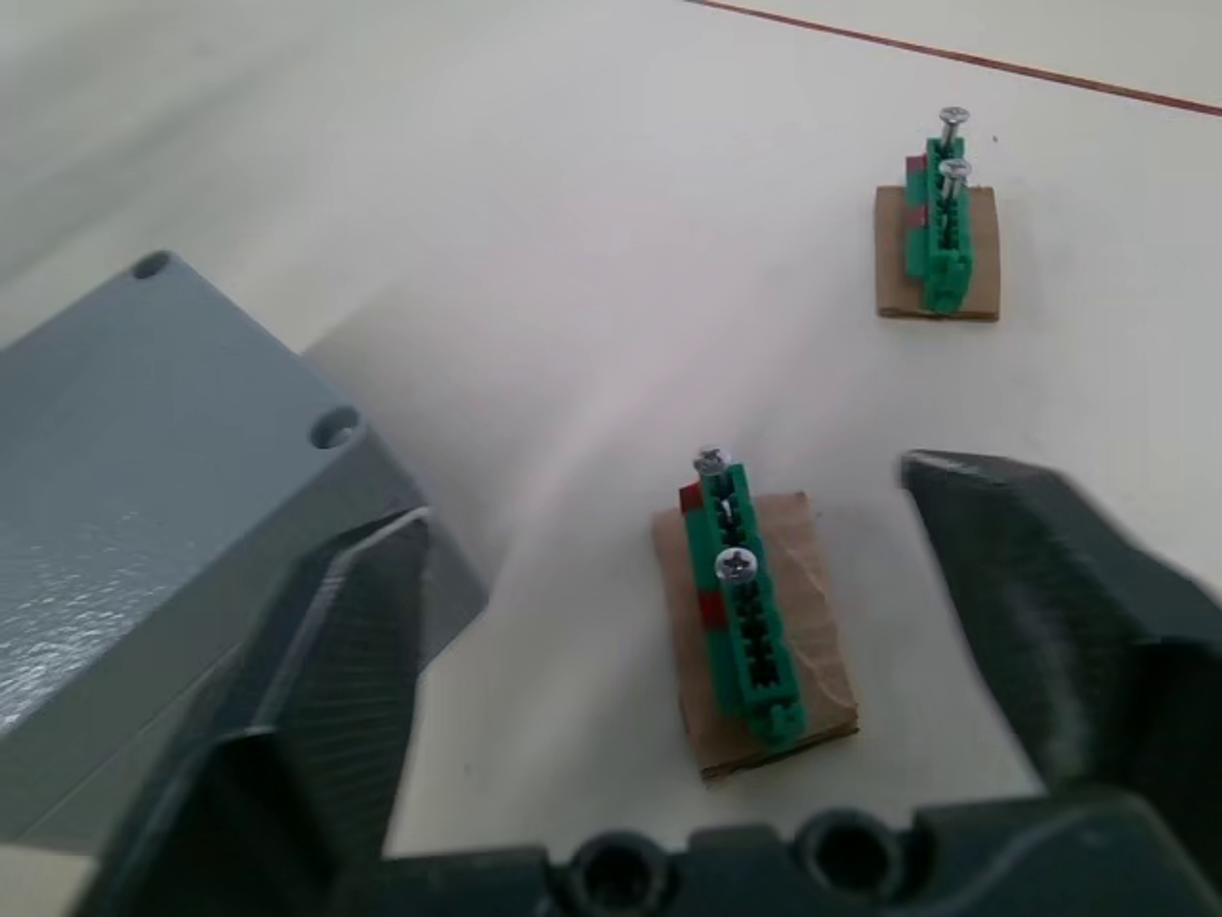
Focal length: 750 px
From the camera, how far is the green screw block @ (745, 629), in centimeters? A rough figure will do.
Somewhere near 12cm.
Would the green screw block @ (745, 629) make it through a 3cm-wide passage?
Yes.
